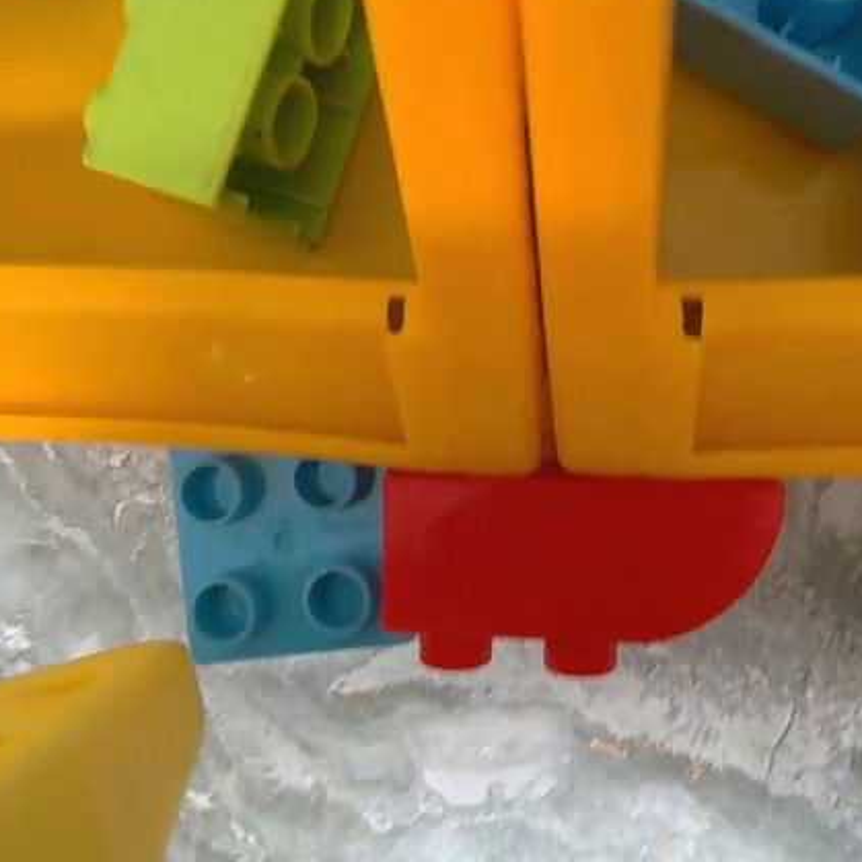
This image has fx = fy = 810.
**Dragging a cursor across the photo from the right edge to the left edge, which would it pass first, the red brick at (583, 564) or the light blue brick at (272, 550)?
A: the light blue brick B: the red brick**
B

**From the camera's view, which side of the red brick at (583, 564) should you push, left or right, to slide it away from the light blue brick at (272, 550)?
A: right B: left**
B

